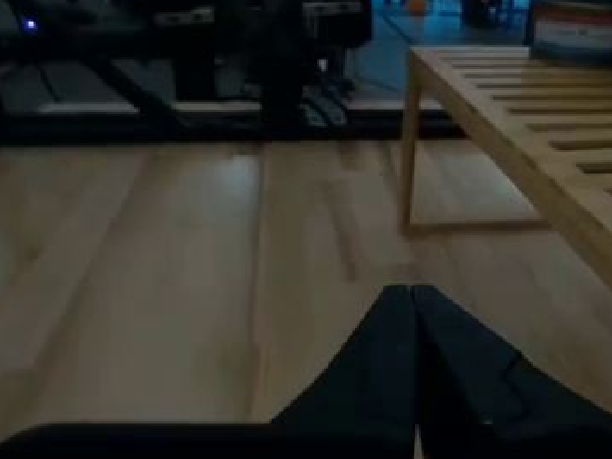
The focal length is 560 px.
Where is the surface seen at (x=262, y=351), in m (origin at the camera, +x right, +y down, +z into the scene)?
(-0.027, 0.080, 0.375)

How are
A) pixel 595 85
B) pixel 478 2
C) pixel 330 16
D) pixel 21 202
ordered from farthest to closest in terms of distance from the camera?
pixel 478 2 > pixel 21 202 > pixel 330 16 > pixel 595 85

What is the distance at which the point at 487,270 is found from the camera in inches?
17.91

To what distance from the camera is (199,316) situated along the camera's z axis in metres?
0.41

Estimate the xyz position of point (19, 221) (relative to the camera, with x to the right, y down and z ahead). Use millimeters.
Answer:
(-264, -8, 544)

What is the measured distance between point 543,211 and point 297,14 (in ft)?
1.00

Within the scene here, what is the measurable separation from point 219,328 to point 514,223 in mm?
293

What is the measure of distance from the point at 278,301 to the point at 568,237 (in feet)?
0.87

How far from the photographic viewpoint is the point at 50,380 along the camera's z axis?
358 millimetres

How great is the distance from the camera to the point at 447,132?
73.7 centimetres

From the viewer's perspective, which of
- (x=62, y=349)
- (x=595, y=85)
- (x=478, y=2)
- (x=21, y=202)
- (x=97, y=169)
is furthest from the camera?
(x=478, y=2)

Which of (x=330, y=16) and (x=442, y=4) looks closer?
(x=330, y=16)

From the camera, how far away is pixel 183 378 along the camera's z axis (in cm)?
35.5

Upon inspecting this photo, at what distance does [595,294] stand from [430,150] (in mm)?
321

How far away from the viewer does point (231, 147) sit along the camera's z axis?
2.341ft

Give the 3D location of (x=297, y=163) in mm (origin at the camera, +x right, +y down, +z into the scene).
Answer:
(-9, -79, 666)

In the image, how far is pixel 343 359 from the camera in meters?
0.07

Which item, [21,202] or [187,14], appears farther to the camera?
[21,202]

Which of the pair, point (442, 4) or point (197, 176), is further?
point (442, 4)

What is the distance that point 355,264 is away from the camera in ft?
1.54

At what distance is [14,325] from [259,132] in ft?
1.33

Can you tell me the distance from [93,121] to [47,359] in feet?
1.47

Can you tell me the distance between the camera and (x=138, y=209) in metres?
0.57
